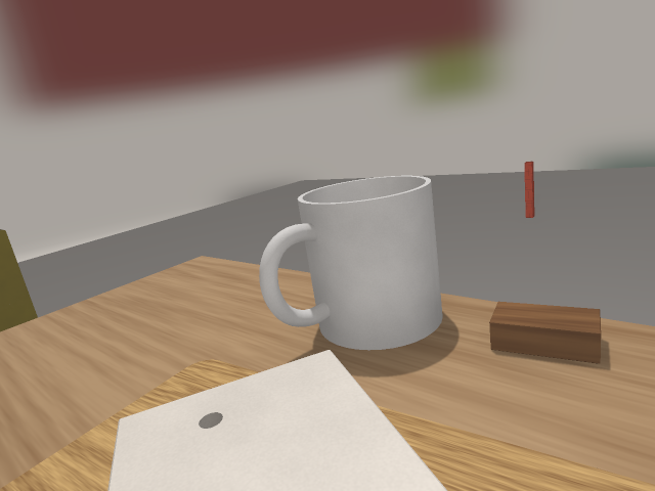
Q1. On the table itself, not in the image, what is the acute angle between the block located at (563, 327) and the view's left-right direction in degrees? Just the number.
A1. 30

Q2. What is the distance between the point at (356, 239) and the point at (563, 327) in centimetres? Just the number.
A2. 10.9

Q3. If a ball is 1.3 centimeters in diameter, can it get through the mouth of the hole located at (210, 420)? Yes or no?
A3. no

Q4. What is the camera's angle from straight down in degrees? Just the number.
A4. 74

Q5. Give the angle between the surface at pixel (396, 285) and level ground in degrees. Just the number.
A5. 90

